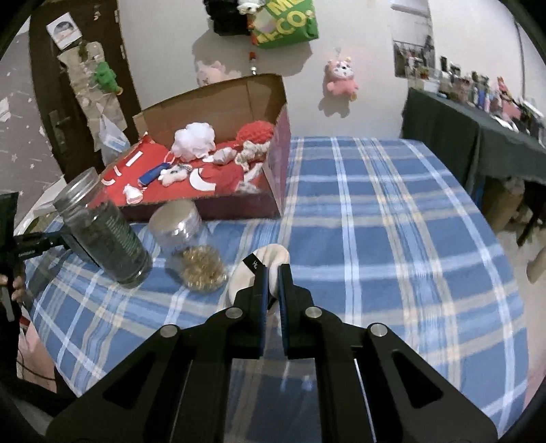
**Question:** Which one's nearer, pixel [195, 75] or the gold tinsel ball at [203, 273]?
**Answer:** The gold tinsel ball at [203, 273]

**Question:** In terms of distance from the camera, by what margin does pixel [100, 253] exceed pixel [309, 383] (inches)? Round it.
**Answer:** 2in

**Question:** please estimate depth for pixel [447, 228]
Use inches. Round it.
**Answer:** 7in

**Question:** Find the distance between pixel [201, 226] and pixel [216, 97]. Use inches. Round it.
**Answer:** 14in

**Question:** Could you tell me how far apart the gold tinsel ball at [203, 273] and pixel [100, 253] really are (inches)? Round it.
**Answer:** 4in

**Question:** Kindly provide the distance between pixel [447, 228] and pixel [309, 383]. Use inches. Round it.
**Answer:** 8in

